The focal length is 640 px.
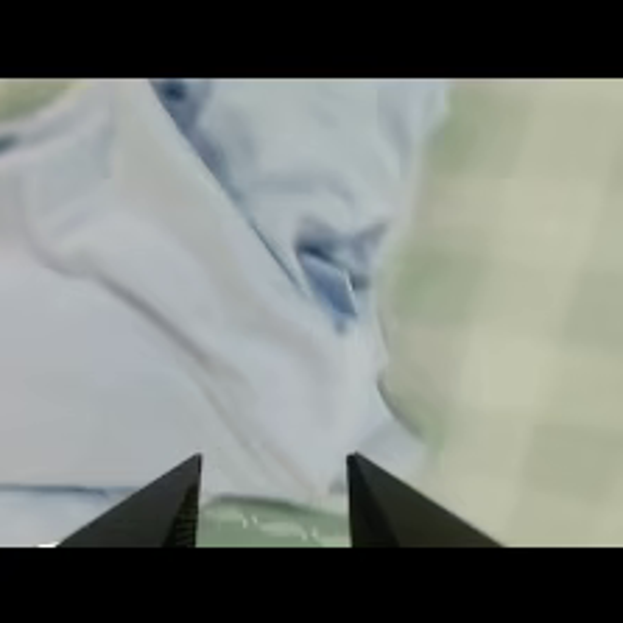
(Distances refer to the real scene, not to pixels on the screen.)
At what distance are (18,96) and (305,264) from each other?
189mm

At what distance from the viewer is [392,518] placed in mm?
148

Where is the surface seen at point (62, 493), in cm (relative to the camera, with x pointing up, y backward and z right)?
(-11.4, -38.8, -15.6)

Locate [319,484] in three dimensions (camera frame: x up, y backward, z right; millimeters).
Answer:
(-96, -352, 5)

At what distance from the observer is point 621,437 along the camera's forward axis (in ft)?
1.034

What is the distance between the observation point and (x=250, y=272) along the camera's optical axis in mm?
344

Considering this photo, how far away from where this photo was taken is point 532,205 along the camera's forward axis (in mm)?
311

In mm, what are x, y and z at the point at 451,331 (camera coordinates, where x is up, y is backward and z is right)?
(-10, -325, 69)

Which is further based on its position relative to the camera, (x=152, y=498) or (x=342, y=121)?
(x=342, y=121)

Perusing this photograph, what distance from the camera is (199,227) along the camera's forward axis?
34.7 centimetres

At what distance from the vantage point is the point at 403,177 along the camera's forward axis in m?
0.323

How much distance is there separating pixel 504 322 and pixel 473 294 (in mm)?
20

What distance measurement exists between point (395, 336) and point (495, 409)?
0.202ft

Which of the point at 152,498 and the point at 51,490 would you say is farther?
the point at 51,490

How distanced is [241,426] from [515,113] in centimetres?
21.0

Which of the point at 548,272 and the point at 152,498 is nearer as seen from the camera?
the point at 152,498

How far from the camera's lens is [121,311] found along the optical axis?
1.190ft

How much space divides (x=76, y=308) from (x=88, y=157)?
0.086m

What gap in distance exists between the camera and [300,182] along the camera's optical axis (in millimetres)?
335

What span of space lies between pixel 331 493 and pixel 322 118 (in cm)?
19.9

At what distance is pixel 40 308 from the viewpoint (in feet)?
1.223
